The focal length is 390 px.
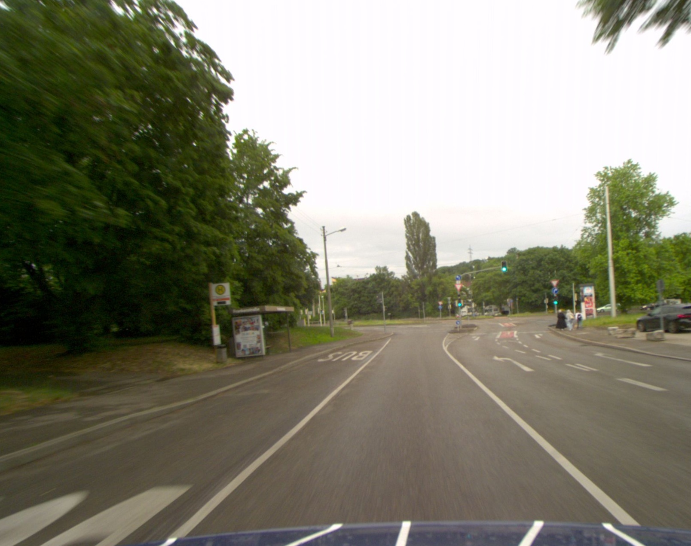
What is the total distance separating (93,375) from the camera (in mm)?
14657

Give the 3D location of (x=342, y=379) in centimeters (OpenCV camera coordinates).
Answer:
(-3, 331, 1200)

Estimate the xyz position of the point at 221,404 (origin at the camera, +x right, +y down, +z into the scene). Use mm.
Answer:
(-2800, 3078, 9341)

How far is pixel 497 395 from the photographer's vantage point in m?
7.59

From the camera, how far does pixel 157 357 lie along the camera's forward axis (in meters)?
16.5

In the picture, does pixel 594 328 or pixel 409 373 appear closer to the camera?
pixel 409 373

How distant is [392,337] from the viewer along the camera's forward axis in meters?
34.6

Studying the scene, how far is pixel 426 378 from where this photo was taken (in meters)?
10.5

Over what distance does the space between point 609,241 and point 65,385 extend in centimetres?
4317

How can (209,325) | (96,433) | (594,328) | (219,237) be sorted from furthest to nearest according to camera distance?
(594,328)
(209,325)
(219,237)
(96,433)

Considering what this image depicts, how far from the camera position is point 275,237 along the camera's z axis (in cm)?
2642

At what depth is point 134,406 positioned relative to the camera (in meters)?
9.33

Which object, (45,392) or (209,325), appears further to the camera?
(209,325)

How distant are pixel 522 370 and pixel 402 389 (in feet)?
13.6

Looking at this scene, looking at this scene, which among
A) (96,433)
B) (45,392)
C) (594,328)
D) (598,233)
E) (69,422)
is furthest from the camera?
(598,233)

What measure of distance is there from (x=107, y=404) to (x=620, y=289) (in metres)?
43.6

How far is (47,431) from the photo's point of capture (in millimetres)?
7096

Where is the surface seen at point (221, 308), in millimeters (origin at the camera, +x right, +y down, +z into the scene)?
(-5650, 1807, 19559)

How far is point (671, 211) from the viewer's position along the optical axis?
36956 millimetres

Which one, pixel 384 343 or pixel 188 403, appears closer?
pixel 188 403

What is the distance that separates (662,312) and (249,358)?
1864cm

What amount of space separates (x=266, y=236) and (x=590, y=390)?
21.5 meters

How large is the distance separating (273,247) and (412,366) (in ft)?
48.8
